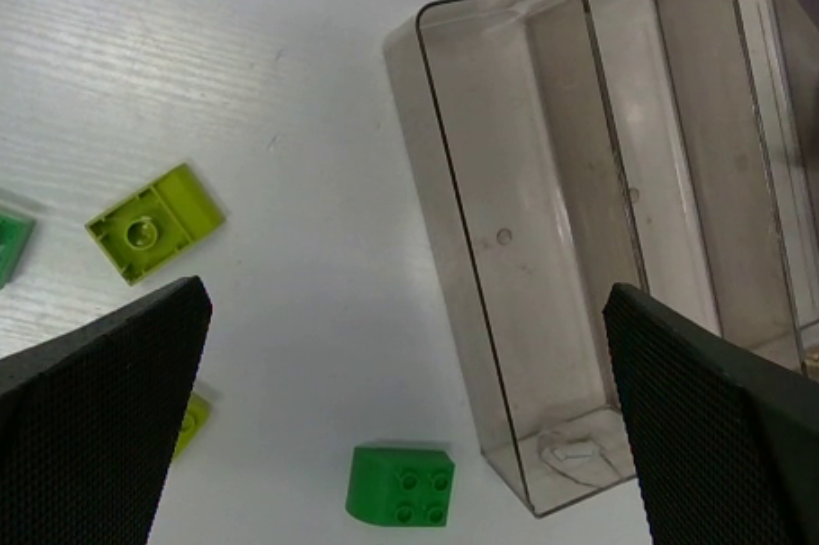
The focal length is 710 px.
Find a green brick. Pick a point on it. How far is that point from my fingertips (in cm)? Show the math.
Where the fingertips would meet: pixel (403, 291), depth ≈ 14.9 cm
Green brick: pixel (400, 486), depth ≈ 33.1 cm
Forward = object depth − fingertip depth = 33.1 − 14.9 = 18.2 cm
Right of the fingertips ≈ -0.9 cm
Down from the fingertips ≈ 11.4 cm
Straight-line distance = √(forward² + right² + down²) = √(18.2² + (-0.9)² + 11.4²) = 21.5 cm
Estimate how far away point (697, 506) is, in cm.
9.9
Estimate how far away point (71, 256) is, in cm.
30.6
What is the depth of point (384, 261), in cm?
34.8
